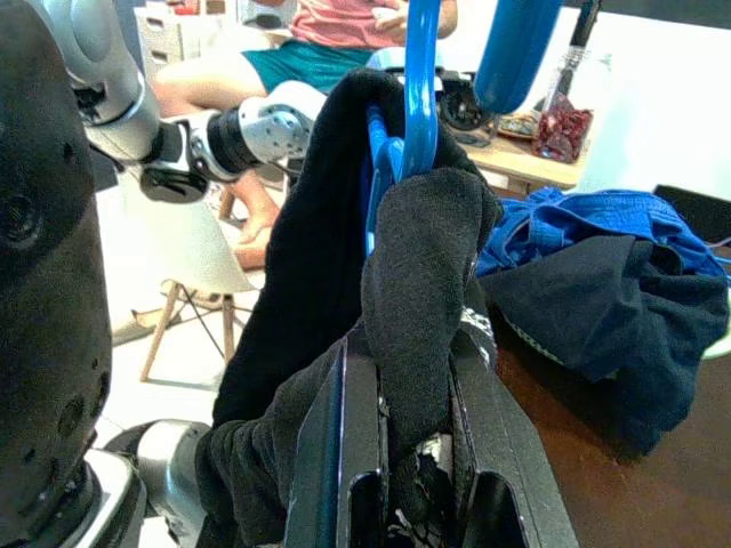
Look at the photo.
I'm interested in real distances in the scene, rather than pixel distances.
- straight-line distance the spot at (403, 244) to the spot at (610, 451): 44.6cm
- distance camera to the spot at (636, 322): 39.7cm
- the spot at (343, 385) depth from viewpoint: 7.3cm
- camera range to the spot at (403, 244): 8.1cm
